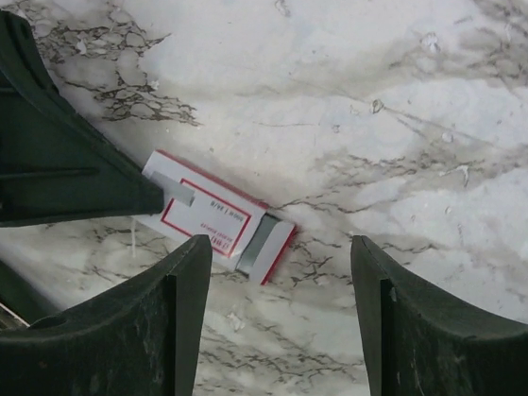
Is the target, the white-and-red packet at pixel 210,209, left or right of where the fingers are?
Left.
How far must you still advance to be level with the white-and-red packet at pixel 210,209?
5.5 centimeters.
